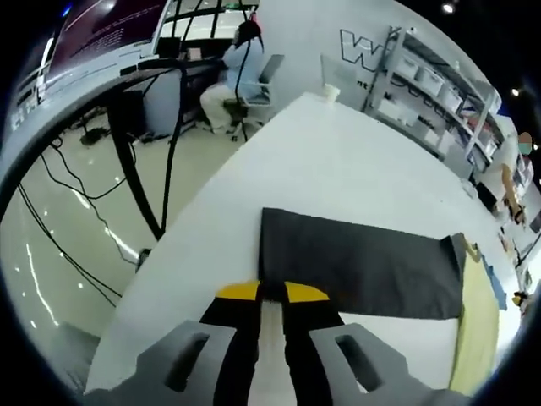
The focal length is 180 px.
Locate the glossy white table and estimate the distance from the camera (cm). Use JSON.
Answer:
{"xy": [338, 160], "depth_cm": 30.0}

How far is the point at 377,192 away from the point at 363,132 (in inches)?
13.03

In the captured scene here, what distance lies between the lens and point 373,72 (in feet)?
5.33

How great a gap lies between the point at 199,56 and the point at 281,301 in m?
2.44

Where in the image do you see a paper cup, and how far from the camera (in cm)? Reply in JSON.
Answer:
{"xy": [330, 92], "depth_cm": 60.4}

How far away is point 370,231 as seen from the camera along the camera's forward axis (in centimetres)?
18.8

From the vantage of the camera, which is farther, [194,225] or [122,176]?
[122,176]

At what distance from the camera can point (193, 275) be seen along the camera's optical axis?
0.409 feet

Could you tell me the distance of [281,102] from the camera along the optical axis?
2225mm

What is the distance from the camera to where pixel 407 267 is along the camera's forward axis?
6.20 inches

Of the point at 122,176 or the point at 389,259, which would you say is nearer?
the point at 389,259

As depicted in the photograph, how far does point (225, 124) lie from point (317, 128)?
162.0 centimetres

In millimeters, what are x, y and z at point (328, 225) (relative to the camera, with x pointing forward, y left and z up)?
(183, -58, -24)

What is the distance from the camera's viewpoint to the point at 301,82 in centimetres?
199.2

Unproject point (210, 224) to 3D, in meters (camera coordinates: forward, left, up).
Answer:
(0.161, 0.059, -0.021)

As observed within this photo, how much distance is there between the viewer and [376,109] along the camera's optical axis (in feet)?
4.95

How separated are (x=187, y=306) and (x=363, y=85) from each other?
2.67 m

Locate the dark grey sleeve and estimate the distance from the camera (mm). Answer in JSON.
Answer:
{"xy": [360, 263], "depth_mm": 155}

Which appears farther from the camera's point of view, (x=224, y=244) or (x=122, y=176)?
(x=122, y=176)

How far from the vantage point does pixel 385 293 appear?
0.439 ft

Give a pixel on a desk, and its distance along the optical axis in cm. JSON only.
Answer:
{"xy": [193, 74], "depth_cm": 128.7}
